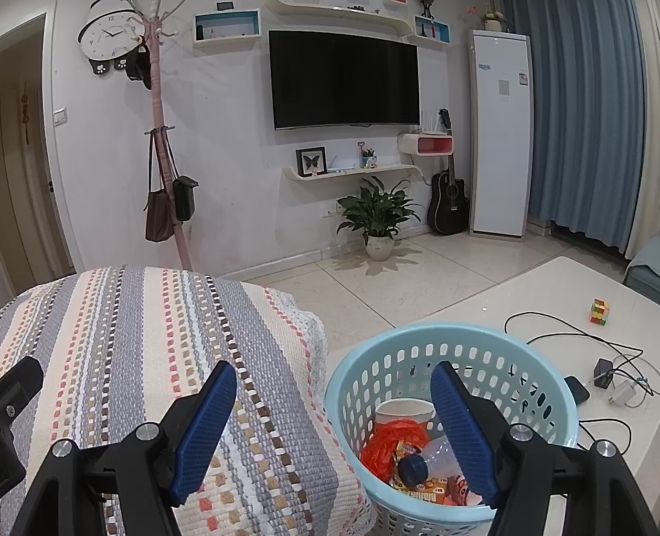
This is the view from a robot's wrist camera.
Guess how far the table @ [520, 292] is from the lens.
The camera is 35.9in from the table @ [520, 292].
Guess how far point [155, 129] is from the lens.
The camera is 49.5in from point [155, 129].
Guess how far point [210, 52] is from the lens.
The camera is 55.7in from point [210, 52].
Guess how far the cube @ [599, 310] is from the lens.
The camera is 27.6in from the cube @ [599, 310].
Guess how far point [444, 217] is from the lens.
The camera is 95.8in from point [444, 217].
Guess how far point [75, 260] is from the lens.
The camera is 56.9in from point [75, 260].
